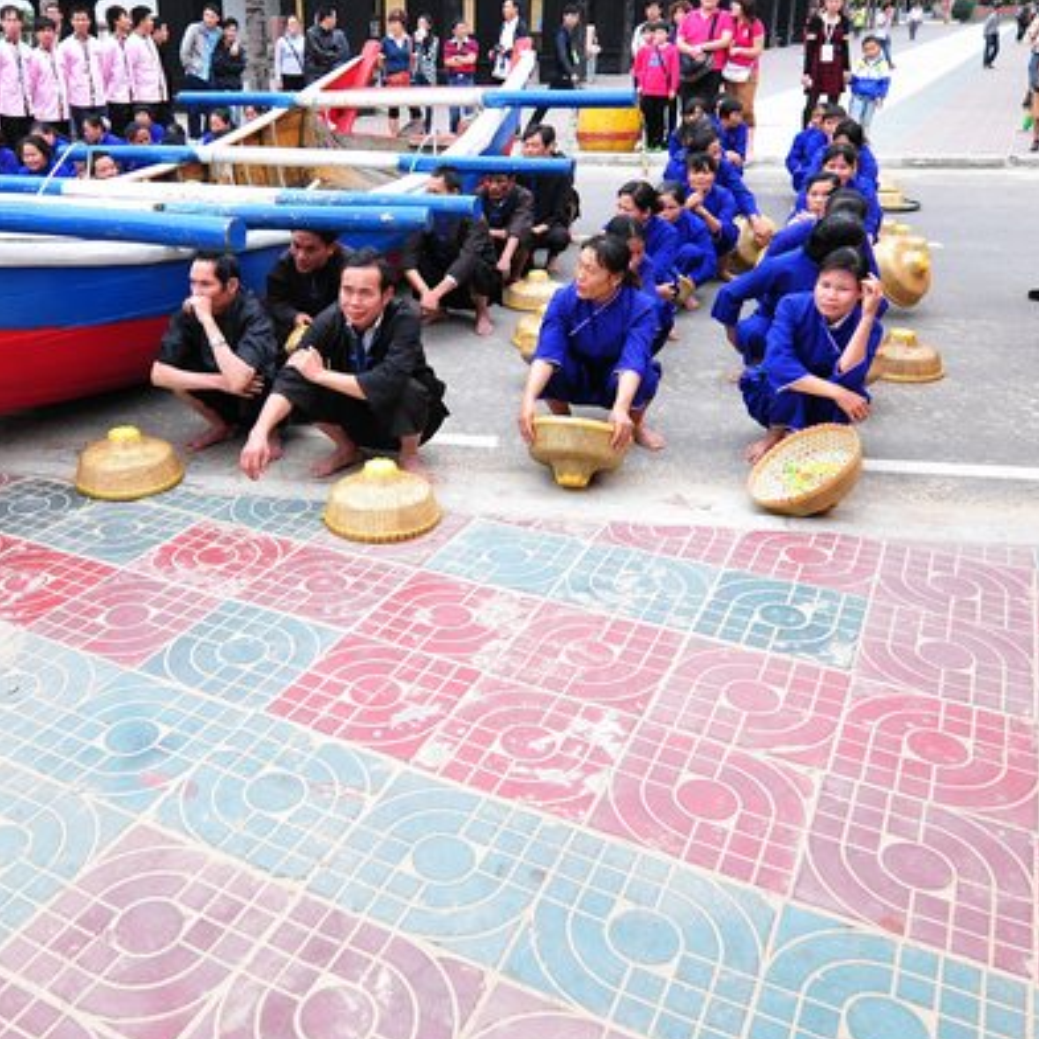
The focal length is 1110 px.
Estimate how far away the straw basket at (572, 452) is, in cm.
444.1
